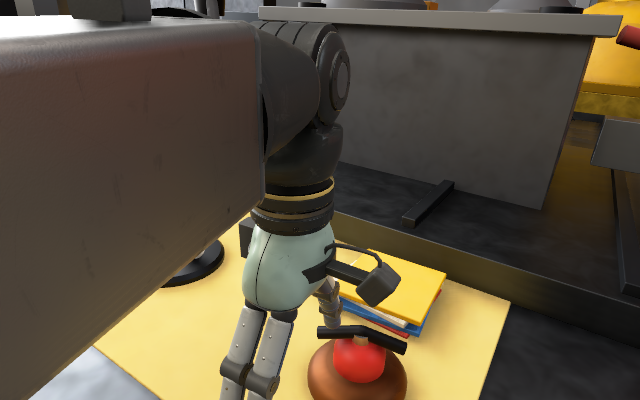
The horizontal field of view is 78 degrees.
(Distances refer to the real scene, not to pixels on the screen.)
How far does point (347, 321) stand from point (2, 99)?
50.7cm

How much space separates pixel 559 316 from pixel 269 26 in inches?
21.91

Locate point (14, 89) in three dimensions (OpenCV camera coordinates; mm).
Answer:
(-51, -18, 66)

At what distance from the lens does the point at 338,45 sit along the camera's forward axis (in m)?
0.227

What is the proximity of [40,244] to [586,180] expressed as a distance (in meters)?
1.101

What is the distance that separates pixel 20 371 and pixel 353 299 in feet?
1.584

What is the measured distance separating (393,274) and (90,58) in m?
0.219

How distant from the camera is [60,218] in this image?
79 millimetres

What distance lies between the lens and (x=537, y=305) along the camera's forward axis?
56.8cm

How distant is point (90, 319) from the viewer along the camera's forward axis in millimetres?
90

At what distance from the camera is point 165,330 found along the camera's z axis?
1.638ft

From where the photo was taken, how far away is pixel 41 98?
7.1 centimetres

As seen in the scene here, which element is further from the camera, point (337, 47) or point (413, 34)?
point (413, 34)

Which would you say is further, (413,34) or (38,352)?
(413,34)

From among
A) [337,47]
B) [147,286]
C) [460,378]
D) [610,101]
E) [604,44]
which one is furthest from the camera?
[604,44]

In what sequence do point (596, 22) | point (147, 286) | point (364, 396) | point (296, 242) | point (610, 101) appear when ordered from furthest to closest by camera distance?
point (610, 101), point (596, 22), point (364, 396), point (296, 242), point (147, 286)

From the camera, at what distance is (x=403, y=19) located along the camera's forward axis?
2.491 ft

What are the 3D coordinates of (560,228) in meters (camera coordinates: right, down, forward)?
(0.420, 0.050, 0.694)

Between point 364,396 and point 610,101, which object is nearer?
point 364,396

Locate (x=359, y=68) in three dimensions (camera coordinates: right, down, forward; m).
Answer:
(0.087, -0.289, 0.872)

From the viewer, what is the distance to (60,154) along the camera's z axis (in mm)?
76

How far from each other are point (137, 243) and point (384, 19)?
79.0 centimetres

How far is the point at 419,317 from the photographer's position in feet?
1.649
